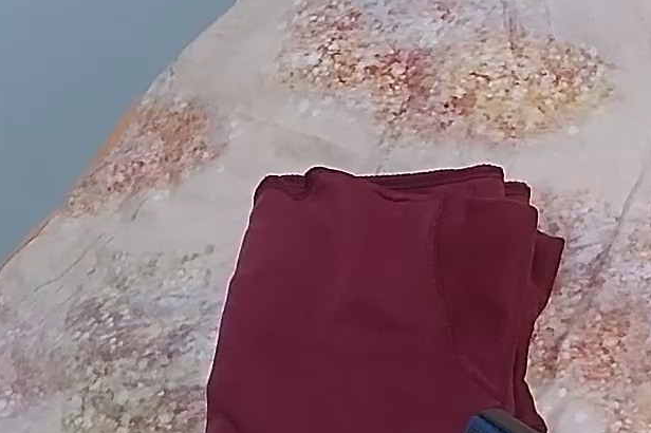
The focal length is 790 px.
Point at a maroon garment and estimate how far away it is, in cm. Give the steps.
Location: (384, 307)
Opposite edges: (218, 334), (525, 365)
Size in the image = sqrt((525 - 218)^2 + (365 - 334)^2) = 309 px
True size ≈ 19.4 cm
Depth = focal length * true size / size in the image = 790 * 19.4 / 309 = 49.6 cm
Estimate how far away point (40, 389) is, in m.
0.595
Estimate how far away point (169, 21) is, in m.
1.777
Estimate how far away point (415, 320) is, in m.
0.465
